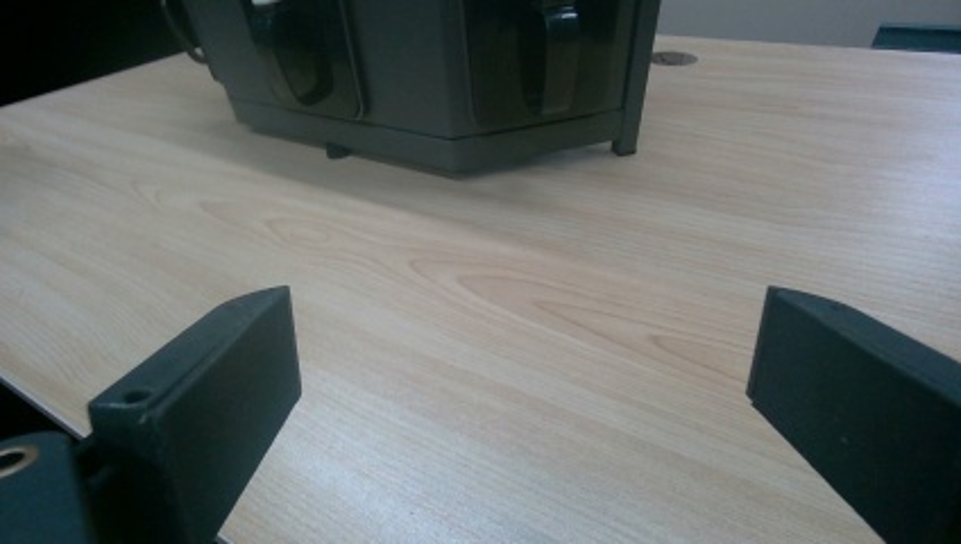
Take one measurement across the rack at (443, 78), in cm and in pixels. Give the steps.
Actual size ≈ 28.6 cm
Edges: (223, 86), (644, 86)
Size in pixels = 644 − 223 = 421 px
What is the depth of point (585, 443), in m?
0.156
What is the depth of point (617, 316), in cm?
20.1
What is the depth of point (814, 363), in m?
0.080
